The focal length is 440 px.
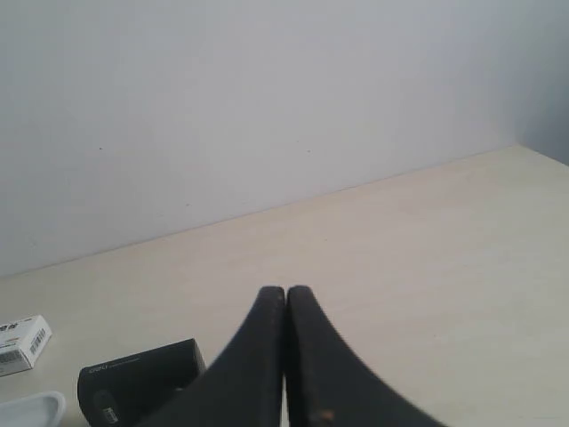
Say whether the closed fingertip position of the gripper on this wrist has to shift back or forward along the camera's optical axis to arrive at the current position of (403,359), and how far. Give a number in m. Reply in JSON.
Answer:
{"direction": "forward", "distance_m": 0.255}

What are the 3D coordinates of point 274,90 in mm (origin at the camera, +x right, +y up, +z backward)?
(-13, 153, -632)

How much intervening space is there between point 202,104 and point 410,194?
1.083ft

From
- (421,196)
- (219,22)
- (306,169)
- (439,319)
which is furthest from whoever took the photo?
(306,169)

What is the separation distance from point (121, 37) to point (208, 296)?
354 millimetres

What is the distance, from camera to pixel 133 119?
629 millimetres

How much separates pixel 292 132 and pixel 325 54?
120 mm

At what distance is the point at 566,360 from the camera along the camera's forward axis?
1.110 ft

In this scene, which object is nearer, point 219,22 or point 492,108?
point 219,22

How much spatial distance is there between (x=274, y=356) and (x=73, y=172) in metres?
0.651

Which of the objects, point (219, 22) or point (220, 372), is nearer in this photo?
point (220, 372)

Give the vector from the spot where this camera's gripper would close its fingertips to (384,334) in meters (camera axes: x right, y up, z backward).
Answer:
(0.092, -0.094, -0.288)

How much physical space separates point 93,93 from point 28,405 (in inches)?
15.28

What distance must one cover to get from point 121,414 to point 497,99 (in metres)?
0.645

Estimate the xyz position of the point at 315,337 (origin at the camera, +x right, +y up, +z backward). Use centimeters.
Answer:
(0.6, -2.8, -8.8)

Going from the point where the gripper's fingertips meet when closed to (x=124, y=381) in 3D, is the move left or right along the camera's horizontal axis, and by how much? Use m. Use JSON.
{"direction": "left", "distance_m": 0.126}

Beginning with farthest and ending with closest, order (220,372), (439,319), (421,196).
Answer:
(421,196)
(439,319)
(220,372)

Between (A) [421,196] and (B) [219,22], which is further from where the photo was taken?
(A) [421,196]

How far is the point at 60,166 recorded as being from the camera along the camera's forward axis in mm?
647

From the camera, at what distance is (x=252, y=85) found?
0.626m

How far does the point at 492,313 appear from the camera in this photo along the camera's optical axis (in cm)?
39.9

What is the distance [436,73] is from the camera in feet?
2.125

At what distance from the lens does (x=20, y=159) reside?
636 millimetres

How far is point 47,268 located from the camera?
2.310 feet

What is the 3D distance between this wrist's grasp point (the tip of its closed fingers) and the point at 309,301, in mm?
16

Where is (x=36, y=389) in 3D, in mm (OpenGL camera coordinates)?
(-253, -197, -452)

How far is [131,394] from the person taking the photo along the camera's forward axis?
34.6cm
